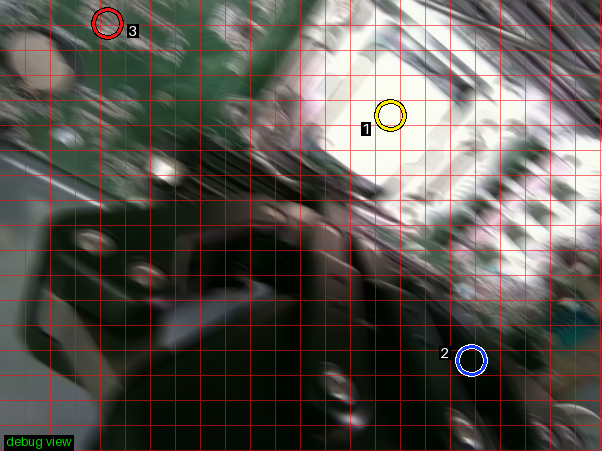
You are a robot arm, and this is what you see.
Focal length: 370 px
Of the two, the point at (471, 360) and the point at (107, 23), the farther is the point at (107, 23).
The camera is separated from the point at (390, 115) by 14 cm.
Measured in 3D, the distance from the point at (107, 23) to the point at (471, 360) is 15 cm.
